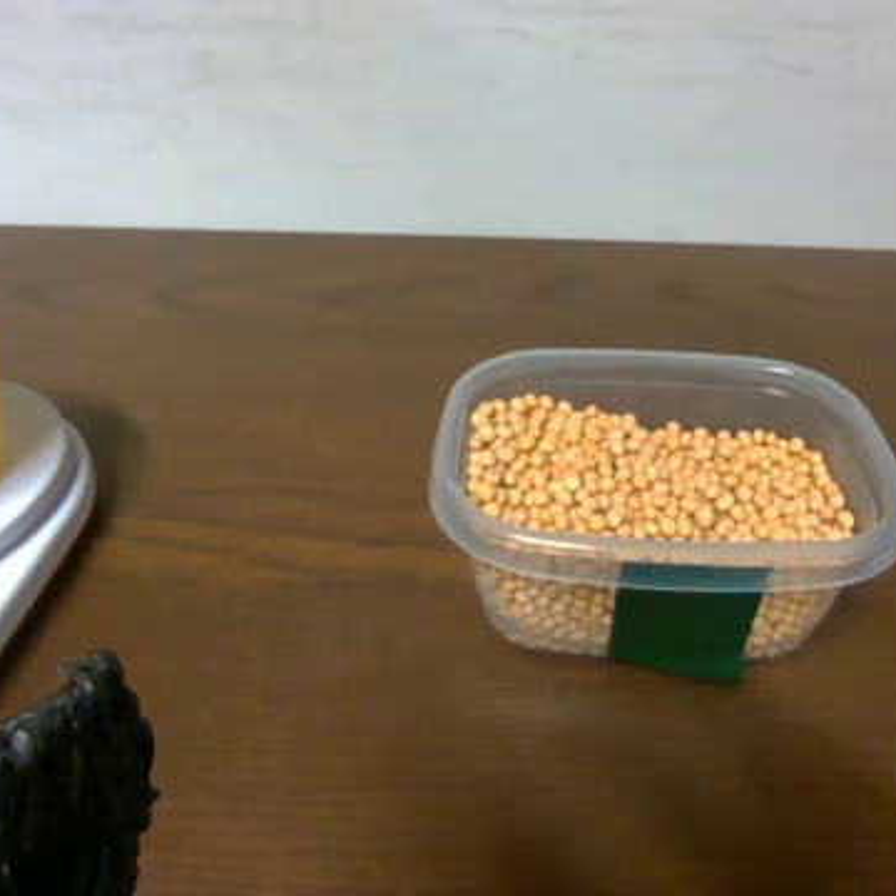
Distance from the claw tips to the green label seen at [688, 620] is estimated at 18.5cm.
